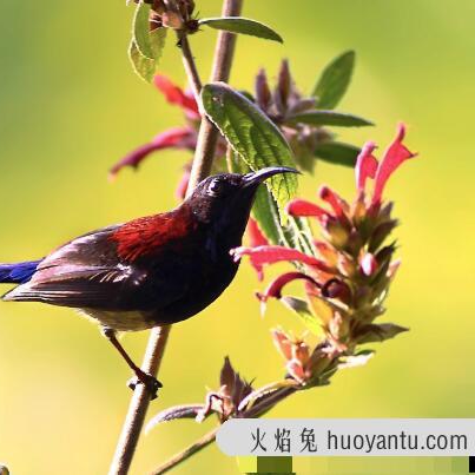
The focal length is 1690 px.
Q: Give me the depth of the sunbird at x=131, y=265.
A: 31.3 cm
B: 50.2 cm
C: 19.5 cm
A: B
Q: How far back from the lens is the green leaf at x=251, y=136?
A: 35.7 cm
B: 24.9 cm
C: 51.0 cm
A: C
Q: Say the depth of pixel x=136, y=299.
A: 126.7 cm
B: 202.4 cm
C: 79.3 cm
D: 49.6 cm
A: D
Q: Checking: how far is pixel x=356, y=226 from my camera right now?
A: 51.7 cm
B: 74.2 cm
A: A
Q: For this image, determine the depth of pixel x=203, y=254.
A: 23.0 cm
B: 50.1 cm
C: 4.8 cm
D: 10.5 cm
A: B
